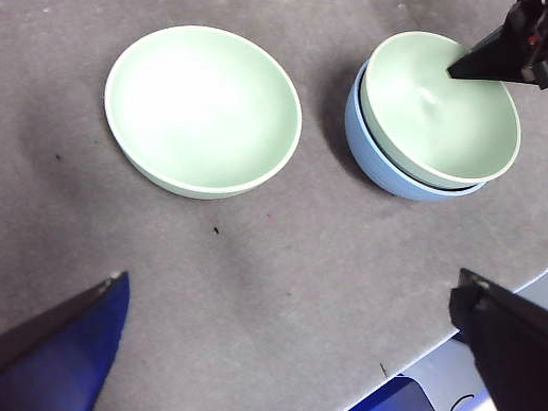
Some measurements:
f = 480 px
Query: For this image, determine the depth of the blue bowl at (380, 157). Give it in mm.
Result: 360 mm.
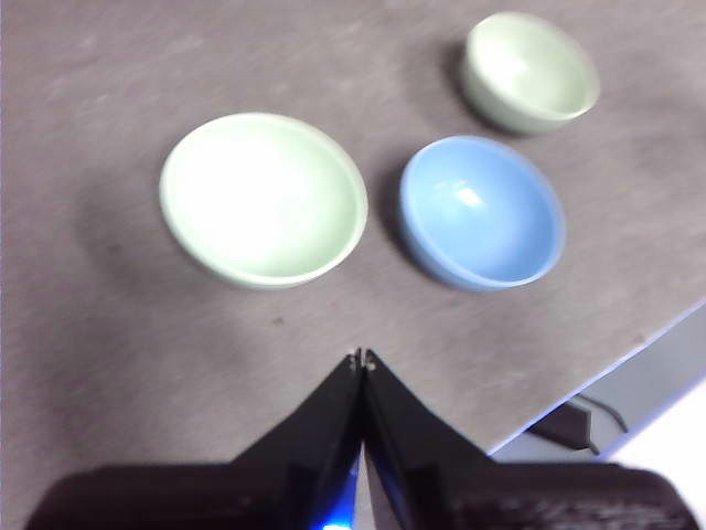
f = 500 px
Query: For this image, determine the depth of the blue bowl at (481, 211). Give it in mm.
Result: 452 mm.
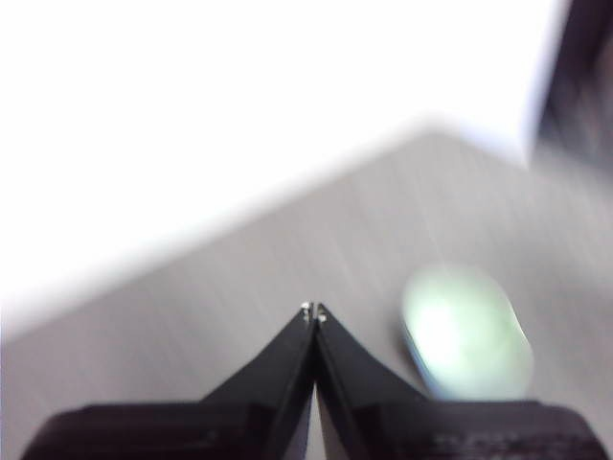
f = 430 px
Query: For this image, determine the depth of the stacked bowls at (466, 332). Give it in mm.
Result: 616 mm.
